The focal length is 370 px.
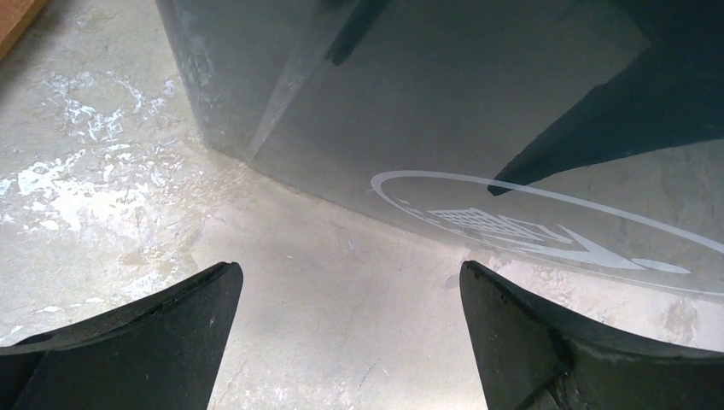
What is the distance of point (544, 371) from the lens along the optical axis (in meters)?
0.079

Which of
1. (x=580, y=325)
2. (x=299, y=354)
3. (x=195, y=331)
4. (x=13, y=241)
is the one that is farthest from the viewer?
(x=299, y=354)

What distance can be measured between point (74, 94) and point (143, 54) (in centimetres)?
5.0

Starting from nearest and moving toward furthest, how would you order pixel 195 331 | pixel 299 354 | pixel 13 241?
pixel 195 331
pixel 13 241
pixel 299 354

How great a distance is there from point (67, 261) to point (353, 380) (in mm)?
228

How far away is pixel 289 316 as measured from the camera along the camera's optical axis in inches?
11.52

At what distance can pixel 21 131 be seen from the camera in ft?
0.735

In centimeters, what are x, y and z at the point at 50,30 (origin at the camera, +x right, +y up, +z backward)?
(-20.0, 11.3, -23.0)

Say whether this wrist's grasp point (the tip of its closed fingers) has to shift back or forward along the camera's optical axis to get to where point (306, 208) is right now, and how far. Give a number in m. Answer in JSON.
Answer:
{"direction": "forward", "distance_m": 0.150}

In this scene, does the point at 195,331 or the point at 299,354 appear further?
the point at 299,354

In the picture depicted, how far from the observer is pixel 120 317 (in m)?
0.088

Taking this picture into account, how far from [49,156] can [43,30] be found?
0.259 feet

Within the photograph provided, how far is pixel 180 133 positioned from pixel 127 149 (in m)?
0.035

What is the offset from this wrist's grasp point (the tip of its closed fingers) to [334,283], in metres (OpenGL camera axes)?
(-0.020, -0.038, -0.160)

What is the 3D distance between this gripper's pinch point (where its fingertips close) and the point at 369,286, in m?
0.179

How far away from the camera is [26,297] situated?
22.4cm

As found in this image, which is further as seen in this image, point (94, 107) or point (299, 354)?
point (299, 354)

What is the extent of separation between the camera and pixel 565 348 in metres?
0.071

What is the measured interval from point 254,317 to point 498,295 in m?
0.222

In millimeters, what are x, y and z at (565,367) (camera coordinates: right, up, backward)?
(39, -31, -71)

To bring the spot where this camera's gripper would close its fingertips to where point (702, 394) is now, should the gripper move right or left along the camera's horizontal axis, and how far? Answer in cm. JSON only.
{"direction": "right", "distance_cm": 5.0}

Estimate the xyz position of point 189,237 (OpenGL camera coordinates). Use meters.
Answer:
(-0.128, -0.020, -0.263)

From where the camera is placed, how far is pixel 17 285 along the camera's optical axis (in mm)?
222

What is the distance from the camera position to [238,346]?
0.276 metres

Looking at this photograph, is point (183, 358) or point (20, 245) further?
point (20, 245)

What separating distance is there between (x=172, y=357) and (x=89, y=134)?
0.693 feet

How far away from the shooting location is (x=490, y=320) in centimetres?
11.3
